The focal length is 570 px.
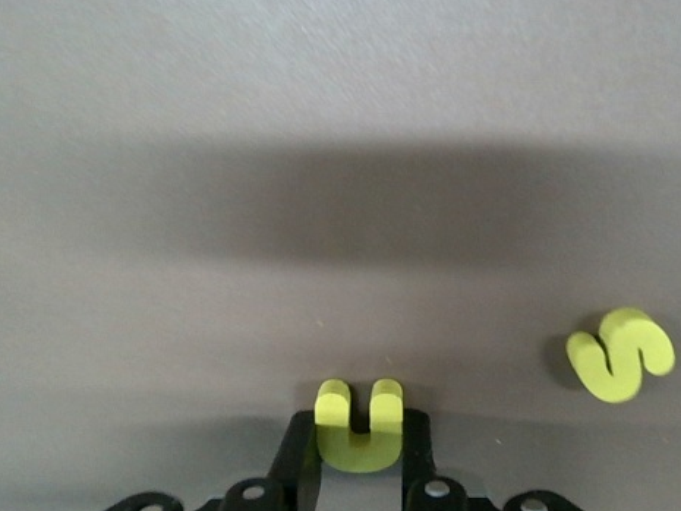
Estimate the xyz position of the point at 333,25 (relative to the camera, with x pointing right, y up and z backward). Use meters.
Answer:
(-0.002, 0.053, -0.129)

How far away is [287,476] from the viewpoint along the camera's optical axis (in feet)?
0.43

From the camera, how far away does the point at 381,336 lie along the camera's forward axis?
15.0 cm

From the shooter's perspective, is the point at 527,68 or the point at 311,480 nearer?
the point at 527,68

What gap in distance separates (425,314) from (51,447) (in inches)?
4.39

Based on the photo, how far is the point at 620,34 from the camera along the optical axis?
123 millimetres

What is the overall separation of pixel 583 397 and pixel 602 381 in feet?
0.04

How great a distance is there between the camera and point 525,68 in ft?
0.42

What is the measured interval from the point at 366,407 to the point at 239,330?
40mm

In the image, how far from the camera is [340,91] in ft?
0.44

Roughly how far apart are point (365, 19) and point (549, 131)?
51 millimetres

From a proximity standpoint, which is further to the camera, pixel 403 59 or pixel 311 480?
pixel 311 480

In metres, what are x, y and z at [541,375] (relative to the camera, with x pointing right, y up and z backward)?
(0.054, -0.032, -0.150)

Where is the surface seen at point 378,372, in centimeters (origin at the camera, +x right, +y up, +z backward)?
(1.0, -3.1, -15.4)

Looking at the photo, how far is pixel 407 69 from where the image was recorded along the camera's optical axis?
5.13 inches

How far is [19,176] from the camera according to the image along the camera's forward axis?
14.6 cm

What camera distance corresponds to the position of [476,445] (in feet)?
0.52

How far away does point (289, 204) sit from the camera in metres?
0.14

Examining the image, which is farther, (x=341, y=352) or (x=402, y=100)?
(x=341, y=352)

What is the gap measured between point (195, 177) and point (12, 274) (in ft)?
0.18

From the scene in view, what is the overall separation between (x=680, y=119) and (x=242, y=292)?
117 mm
